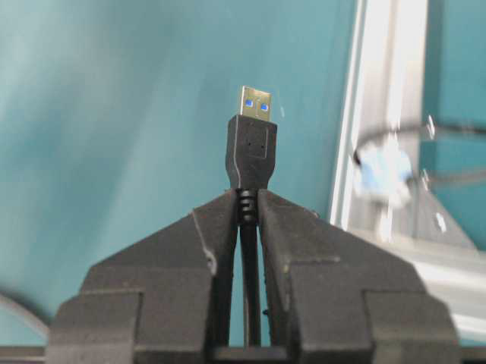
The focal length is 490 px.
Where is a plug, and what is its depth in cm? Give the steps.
Location: (250, 148)
Edge pixels: (228, 136), (276, 140)
Size in the image = sqrt((276 - 228)^2 + (140 - 136)^2) = 48 px
Real size ≈ 1.6 cm
Depth = focal length * real size / size in the image = 490 * 1.6 / 48 = 16.3 cm
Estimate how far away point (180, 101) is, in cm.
24.0
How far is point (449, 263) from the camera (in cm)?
19.1
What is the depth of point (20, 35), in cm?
24.9
